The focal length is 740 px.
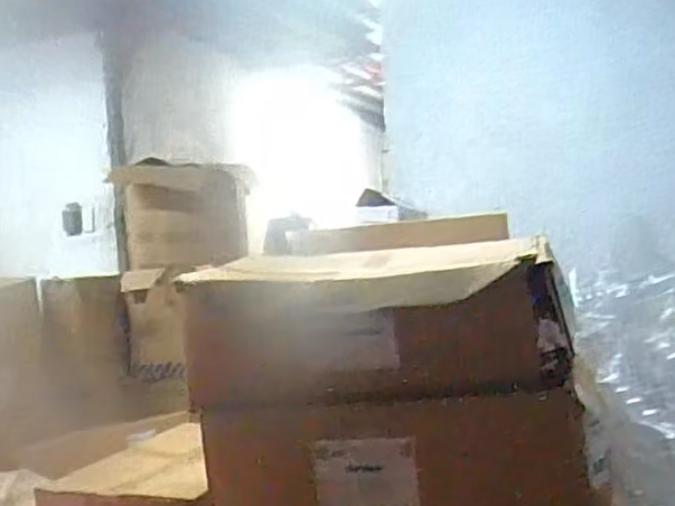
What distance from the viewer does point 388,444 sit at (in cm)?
107.0

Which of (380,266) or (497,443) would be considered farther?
(380,266)

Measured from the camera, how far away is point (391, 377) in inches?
42.25

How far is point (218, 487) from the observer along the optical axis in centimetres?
116.6

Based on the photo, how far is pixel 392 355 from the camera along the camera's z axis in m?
1.073

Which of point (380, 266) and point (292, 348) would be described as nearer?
point (292, 348)

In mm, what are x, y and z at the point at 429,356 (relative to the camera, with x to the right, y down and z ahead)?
(131, 148, 1055)

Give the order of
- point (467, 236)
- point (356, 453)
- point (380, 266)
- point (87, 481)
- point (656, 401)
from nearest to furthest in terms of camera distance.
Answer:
point (656, 401) < point (356, 453) < point (380, 266) < point (87, 481) < point (467, 236)

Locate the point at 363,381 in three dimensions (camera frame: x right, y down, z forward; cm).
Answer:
(3.8, 18.8, 108.7)

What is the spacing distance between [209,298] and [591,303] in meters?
0.746

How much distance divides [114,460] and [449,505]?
0.946m

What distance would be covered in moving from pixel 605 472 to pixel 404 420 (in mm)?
304

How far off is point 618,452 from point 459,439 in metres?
0.239

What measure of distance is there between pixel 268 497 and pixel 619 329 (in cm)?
58.9

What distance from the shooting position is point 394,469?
3.474 ft

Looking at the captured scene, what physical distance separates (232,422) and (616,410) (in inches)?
22.99

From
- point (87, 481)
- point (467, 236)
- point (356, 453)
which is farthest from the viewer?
point (467, 236)

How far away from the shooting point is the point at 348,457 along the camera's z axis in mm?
1091

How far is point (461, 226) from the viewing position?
6.724ft

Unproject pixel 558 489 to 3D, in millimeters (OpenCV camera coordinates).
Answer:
(297, 319, 989)

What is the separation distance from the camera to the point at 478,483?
1.032 m

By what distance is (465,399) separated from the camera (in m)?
1.049

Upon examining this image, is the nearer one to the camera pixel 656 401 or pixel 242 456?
pixel 656 401
